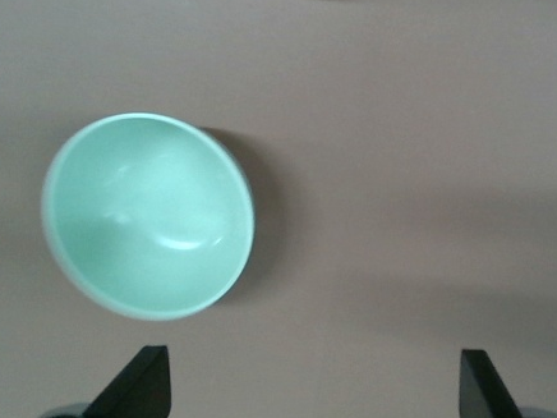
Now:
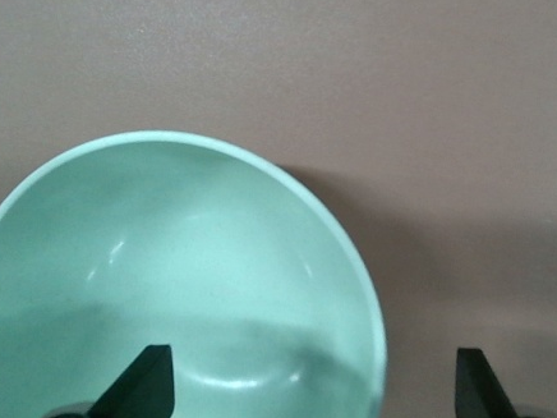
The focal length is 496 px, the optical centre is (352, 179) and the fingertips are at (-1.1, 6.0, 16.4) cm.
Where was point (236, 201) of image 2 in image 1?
[187, 148]
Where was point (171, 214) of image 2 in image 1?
[151, 153]
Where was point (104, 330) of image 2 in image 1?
[114, 215]
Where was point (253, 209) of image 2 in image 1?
[196, 153]
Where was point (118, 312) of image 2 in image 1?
[122, 206]
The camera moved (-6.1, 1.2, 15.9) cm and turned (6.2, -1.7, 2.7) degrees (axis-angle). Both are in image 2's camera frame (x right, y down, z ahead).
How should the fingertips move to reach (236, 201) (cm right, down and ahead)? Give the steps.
In image 1: (187, 148)
Lens distortion: small, but the parallax is too slight for a reliable depth
Depth ≈ 19.2 cm
Right of the camera = (x - centre x) · depth / focal length = (236 - 352) · 19.2 / 496 = -4.5 cm
Down from the camera = (y - centre y) · depth / focal length = (201 - 179) · 19.2 / 496 = 0.9 cm
From the fingertips = (right, down, depth) - fingertips = (-4.5, 0.9, 19.2) - (-1.1, 6.0, 16.4) = (-3.4, -5.1, 2.8) cm
Between the fingers? no
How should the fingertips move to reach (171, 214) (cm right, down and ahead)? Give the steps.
In image 1: (151, 153)
Lens distortion: small
With the camera's turn undone = (151, 153) rotated by (-6.2, 1.7, -2.7) degrees = (168, 216)
Parallax in x = 168 - 171 = -3 px, too small to triangulate
Depth ≈ 19.5 cm
Right of the camera = (x - centre x) · depth / focal length = (171 - 352) · 19.5 / 496 = -7.1 cm
Down from the camera = (y - centre y) · depth / focal length = (214 - 179) · 19.5 / 496 = 1.4 cm
From the fingertips = (right, down, depth) - fingertips = (-7.1, 1.4, 19.5) - (-1.1, 6.0, 16.4) = (-6.0, -4.6, 3.1) cm
Between the fingers? no
